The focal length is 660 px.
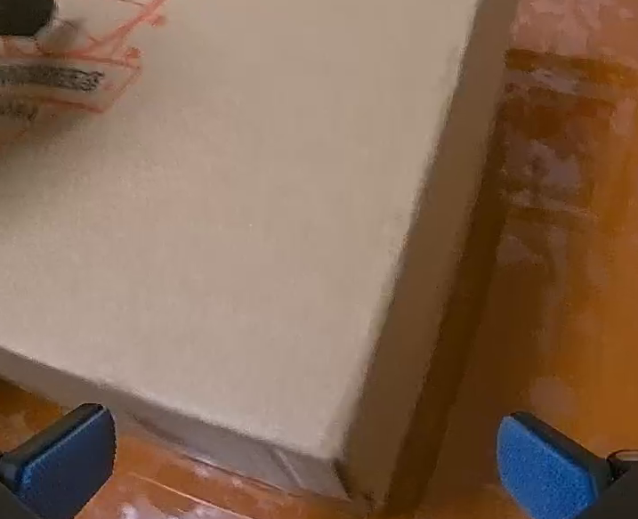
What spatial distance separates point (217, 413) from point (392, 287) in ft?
0.159

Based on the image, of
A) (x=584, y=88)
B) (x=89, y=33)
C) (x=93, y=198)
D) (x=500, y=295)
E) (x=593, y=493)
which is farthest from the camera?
(x=584, y=88)

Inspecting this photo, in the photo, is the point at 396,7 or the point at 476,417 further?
the point at 476,417

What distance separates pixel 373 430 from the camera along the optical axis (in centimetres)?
15.6

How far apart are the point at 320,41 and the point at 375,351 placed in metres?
0.099

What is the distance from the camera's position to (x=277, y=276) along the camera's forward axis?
6.13 inches

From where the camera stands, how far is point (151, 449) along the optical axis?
0.251 m

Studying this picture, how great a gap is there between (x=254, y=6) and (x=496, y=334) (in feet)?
0.496

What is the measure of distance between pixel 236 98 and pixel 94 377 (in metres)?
0.088

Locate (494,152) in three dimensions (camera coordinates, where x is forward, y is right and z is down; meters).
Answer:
(0.299, 0.081, -0.050)

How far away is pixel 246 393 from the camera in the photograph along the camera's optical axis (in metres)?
0.143

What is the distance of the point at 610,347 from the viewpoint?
0.241 metres

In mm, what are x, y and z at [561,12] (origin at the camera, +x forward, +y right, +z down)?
(344, 139, -142)

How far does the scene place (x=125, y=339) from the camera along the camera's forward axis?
15.3 centimetres

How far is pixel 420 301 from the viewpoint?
17.6 centimetres

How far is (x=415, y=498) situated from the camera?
0.225m

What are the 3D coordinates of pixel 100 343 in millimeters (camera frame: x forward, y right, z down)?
(153, -53, 20)

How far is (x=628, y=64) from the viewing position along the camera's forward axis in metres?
0.316

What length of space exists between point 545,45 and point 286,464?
0.277 meters

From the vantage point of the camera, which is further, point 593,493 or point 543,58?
point 543,58

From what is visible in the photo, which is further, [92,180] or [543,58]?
[543,58]

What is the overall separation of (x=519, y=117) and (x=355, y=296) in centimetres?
19.7

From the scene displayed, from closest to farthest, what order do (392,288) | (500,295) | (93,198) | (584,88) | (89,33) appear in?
(392,288) < (93,198) < (89,33) < (500,295) < (584,88)
